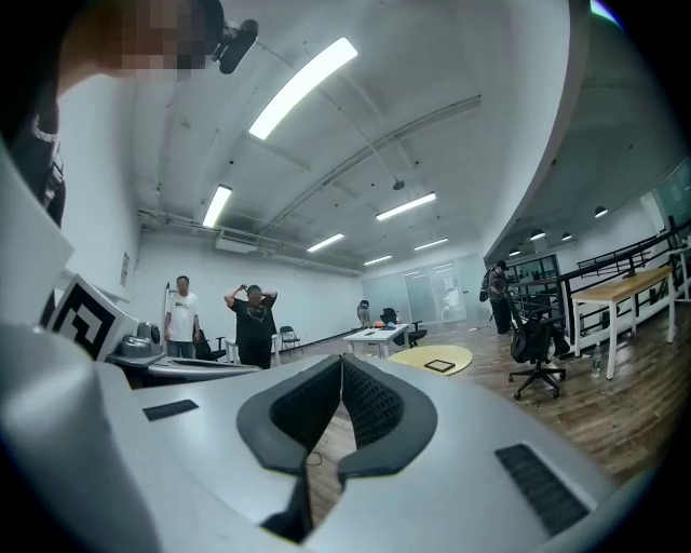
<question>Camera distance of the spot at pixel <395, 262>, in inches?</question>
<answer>Somewhere near 290.9 in.</answer>
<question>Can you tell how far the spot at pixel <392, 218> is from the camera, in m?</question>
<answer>I'd say 5.227 m.</answer>
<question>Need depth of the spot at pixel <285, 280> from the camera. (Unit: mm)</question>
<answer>The camera is 5258 mm from the spot at pixel <285, 280>.</answer>
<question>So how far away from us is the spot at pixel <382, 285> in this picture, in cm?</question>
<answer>I'd say 739.3 cm.</answer>
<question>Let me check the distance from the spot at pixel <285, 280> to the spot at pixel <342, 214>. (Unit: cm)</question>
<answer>Around 280.0 cm.</answer>
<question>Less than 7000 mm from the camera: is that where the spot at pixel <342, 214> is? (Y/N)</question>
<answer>Y.</answer>
